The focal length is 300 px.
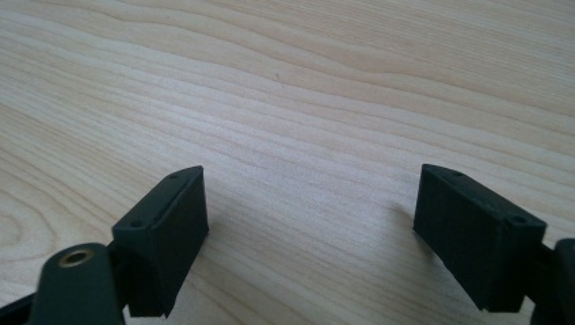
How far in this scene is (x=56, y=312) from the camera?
0.150 feet

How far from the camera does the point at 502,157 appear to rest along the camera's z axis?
5.36 inches

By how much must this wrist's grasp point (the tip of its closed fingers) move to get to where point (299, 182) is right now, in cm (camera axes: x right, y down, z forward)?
(-0.4, 0.2, 1.8)

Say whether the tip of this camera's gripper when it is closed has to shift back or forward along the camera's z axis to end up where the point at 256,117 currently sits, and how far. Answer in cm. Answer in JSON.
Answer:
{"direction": "forward", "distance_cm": 3.4}

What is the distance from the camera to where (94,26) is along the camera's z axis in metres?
0.17

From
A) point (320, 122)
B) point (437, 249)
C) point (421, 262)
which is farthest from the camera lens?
point (320, 122)

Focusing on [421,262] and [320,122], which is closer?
[421,262]

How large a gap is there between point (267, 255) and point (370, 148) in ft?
0.22

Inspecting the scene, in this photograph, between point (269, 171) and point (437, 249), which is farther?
point (269, 171)

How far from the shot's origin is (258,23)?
0.18m

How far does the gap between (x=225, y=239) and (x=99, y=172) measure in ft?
0.22

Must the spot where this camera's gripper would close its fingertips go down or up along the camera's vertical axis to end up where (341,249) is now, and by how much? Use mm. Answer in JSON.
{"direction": "down", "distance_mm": 28}

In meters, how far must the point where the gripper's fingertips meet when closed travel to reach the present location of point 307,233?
0.02

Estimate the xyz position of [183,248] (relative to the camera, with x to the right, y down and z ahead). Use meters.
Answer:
(-0.027, 0.023, 0.078)

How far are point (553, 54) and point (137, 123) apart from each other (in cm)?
22.9

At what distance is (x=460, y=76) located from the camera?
0.521ft

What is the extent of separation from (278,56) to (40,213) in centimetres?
13.5

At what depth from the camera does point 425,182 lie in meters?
0.09

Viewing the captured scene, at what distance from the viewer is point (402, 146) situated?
0.14 meters

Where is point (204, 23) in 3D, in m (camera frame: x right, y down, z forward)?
(-0.050, -0.083, 0.176)

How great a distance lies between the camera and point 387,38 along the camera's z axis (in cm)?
17.2

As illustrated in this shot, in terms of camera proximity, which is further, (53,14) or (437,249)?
(53,14)

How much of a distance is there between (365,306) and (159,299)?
7.4 centimetres

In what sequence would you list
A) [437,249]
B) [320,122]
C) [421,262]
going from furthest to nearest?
[320,122]
[421,262]
[437,249]

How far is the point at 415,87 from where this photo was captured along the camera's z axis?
6.11 inches

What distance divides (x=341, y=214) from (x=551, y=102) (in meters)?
0.13

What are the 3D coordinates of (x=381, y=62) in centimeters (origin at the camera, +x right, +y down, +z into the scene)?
(5.3, -5.5, 16.3)
